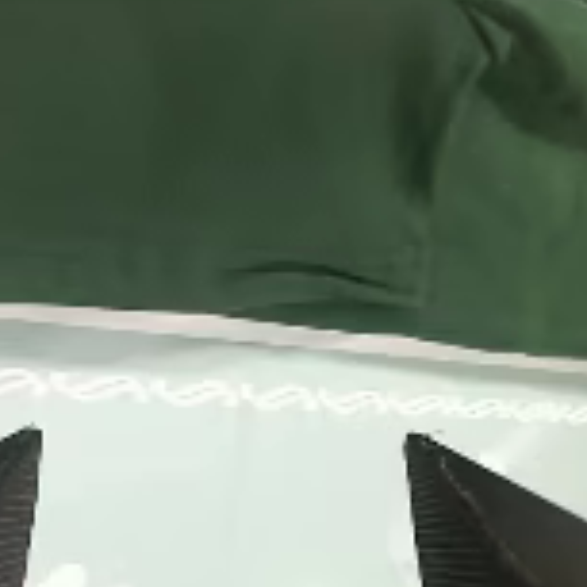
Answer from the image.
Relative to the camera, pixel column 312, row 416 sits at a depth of 0.335 m.
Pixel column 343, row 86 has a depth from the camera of 0.314 m.
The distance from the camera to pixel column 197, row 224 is 0.286 m.
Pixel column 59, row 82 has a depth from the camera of 0.256 m.
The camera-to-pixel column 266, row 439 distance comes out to 0.323 m.
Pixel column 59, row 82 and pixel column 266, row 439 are 0.141 m apart.
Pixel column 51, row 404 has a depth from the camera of 0.274 m.
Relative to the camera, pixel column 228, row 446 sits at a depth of 0.314 m.
